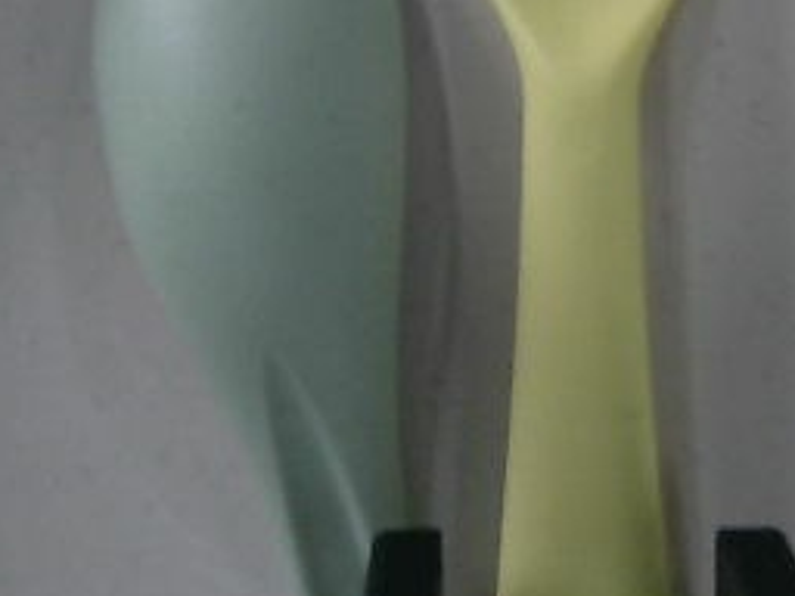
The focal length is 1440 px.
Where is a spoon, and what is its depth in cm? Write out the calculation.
Position in the image: (246, 41)
Edges: (138, 252), (399, 252)
Apparent size = 399 − 138 = 261 px
Actual size ≈ 2.9 cm
Distance from the camera = focal length × actual size / apparent size = 1440 × 2.9 / 261 = 16.0 cm
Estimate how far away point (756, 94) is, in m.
0.16
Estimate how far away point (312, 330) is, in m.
0.16
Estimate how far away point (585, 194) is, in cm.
15.7
